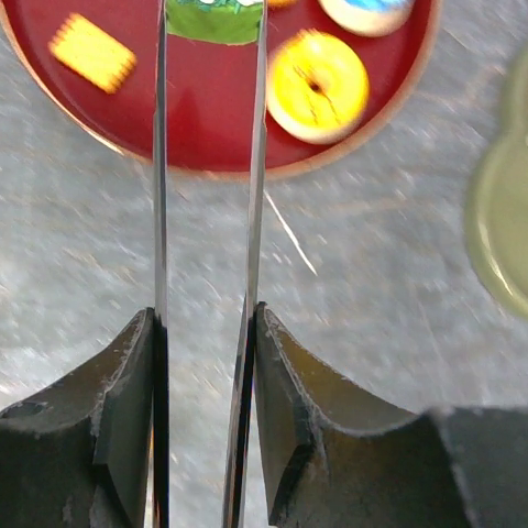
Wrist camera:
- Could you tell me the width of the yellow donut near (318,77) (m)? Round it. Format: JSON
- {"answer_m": 0.07}
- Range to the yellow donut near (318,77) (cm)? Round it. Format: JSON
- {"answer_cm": 31}
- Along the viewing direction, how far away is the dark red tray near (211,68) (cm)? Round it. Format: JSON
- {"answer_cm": 33}
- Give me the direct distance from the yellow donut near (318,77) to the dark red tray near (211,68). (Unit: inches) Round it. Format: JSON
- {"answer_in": 3}
